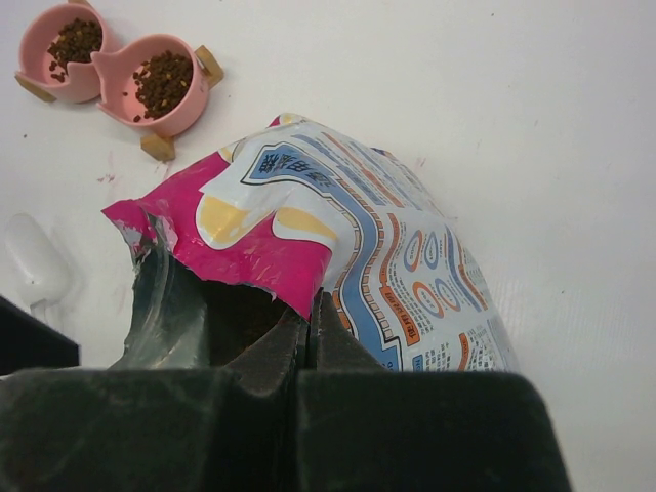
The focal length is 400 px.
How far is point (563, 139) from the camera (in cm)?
45.7
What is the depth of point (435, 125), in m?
0.48
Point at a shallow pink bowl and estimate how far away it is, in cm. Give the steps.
Location: (115, 67)
Endpoints: (99, 105), (202, 72)
Size in pixels = sqrt((202 - 99)^2 + (105 - 72)^2) = 108 px
True size ≈ 13.8 cm
Distance = focal length * true size / size in pixels = 400 * 13.8 / 108 = 51.1 cm
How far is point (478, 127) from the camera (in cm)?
47.6
